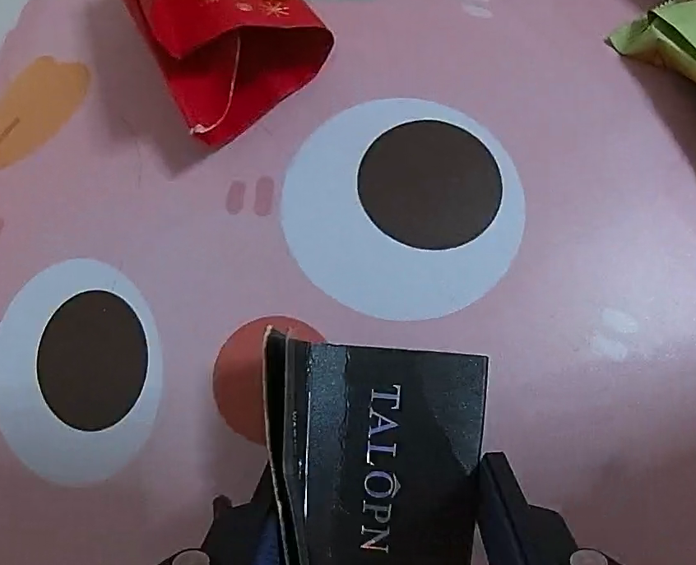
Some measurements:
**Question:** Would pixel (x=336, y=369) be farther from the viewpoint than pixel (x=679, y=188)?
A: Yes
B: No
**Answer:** B

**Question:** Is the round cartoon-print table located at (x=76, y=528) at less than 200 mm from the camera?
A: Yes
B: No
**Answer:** A

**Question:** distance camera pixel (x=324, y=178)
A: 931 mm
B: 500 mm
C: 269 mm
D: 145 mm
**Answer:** D

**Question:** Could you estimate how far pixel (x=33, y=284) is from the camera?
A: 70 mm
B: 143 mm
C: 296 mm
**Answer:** B

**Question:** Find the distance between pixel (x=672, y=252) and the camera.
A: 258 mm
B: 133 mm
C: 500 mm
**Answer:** B

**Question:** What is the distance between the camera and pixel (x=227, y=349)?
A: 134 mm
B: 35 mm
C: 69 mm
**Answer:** A

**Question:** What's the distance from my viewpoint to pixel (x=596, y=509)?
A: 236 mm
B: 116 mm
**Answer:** B

